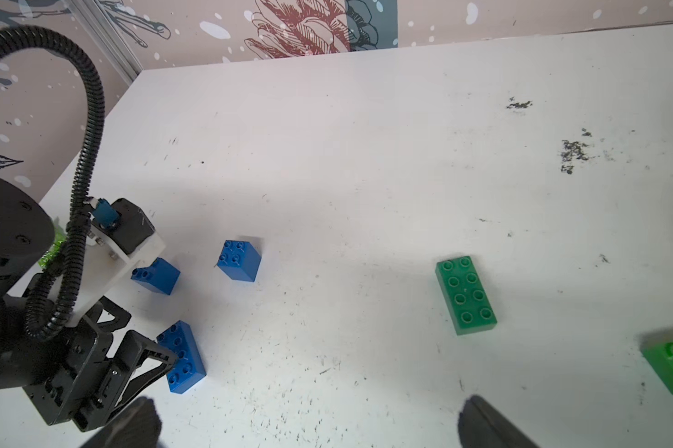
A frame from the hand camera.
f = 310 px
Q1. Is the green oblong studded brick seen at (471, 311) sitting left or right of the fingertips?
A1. Right

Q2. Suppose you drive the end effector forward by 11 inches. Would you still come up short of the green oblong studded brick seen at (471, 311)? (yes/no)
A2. No

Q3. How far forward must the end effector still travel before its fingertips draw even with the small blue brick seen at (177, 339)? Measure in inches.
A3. About 7.5 inches

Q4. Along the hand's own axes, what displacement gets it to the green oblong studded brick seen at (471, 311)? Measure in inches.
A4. Right by 5.7 inches, then down by 3.6 inches, then forward by 6.2 inches

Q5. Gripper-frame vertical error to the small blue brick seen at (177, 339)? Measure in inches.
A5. Down by 6.1 inches

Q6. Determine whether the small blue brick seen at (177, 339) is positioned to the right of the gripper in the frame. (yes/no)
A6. No

